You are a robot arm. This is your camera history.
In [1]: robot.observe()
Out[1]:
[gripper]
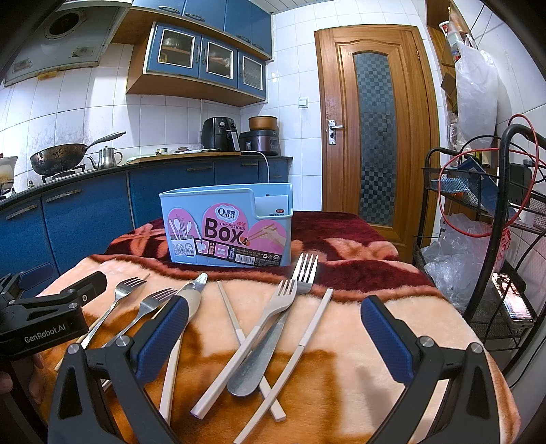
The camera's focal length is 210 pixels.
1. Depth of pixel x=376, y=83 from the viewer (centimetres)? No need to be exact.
~101 centimeters
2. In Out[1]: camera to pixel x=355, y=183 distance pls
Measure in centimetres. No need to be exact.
~132 centimeters
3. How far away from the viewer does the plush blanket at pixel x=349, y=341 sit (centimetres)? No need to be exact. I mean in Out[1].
~15 centimeters
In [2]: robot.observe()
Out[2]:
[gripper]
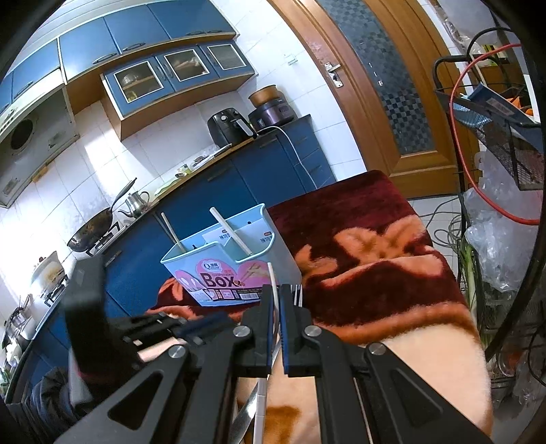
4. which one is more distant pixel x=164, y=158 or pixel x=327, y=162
Pixel x=327, y=162
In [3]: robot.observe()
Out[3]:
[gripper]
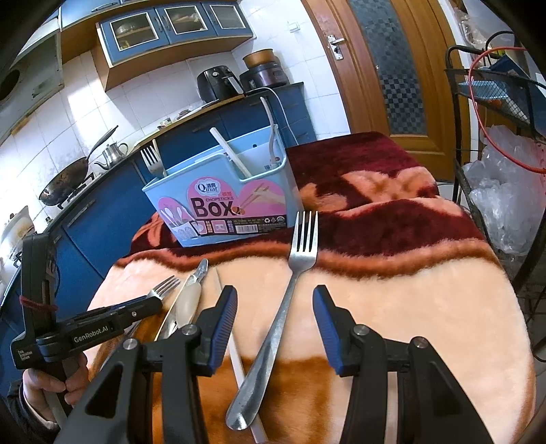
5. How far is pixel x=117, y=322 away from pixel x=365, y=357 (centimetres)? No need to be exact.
~18 centimeters
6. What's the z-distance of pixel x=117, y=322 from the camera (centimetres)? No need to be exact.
~13 centimeters
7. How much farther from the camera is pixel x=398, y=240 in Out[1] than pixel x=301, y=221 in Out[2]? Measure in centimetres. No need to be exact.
88 centimeters
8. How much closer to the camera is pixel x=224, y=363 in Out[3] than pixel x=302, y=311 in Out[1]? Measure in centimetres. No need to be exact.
6 centimeters
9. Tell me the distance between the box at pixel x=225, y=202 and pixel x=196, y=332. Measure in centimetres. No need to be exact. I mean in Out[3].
~17 centimeters
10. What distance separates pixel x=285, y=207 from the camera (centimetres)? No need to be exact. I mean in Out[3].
~22 centimeters
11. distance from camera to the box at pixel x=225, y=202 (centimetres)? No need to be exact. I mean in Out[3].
~22 centimeters
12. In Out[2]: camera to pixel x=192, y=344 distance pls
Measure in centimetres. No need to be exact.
~16 centimeters
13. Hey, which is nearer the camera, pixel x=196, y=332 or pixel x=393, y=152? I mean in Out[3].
Pixel x=196, y=332
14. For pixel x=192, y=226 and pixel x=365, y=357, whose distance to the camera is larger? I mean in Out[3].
Pixel x=192, y=226
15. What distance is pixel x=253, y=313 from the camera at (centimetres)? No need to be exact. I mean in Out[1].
~19 centimeters
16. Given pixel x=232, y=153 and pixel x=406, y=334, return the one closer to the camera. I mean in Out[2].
Pixel x=406, y=334
